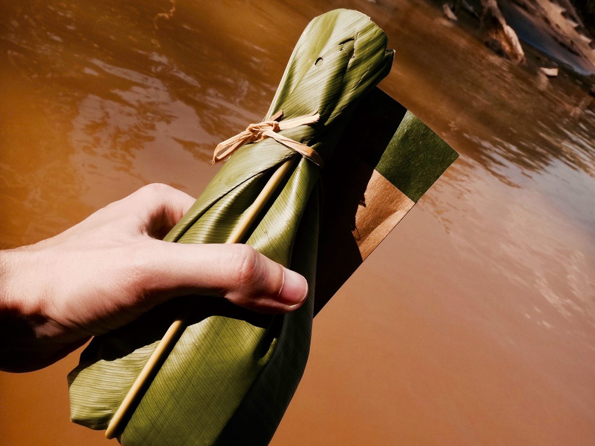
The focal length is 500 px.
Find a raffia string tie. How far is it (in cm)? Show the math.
Location: (270, 132)
Edge pixels: (218, 144), (317, 120)
Size in pixels = √((317 − 218)² + (144 − 120)²) = 102 px
Physical size ≈ 4.8 cm
Distance from the camera = focal length × physical size / size in pixels = 500 × 4.8 / 102 = 23.5 cm
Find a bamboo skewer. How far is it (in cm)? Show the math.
Location: (184, 316)
Edge pixels: (105, 435), (293, 156)
Size in pixels = √((293 − 105)² + (435 − 156)²) = 336 px
Physical size ≈ 14.0 cm
Distance from the camera = focal length × physical size / size in pixels = 500 × 14.0 / 336 = 20.8 cm
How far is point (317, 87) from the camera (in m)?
0.228
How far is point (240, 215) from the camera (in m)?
0.226
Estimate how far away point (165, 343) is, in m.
0.207
